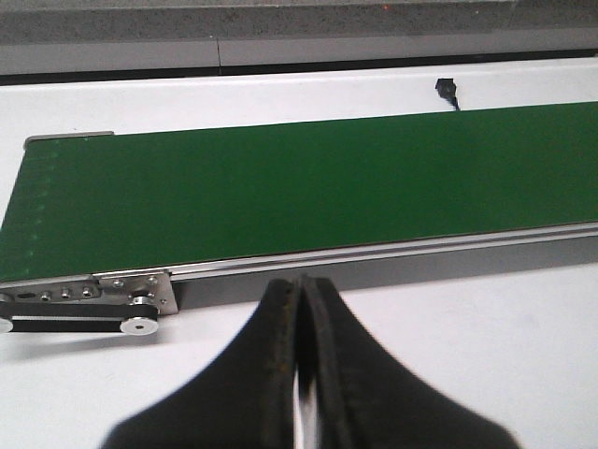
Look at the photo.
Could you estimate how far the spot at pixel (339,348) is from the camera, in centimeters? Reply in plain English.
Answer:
The spot at pixel (339,348) sits 8cm from the camera.
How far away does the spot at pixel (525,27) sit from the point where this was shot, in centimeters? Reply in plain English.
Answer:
From the lens, the spot at pixel (525,27) is about 60cm away.
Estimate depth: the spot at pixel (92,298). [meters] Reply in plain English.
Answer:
The distance between the lens and the spot at pixel (92,298) is 0.34m.
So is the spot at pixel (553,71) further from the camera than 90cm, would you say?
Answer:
no
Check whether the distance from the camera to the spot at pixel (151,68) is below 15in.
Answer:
no
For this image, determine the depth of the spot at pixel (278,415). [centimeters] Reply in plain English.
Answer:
The spot at pixel (278,415) sits 6cm from the camera.
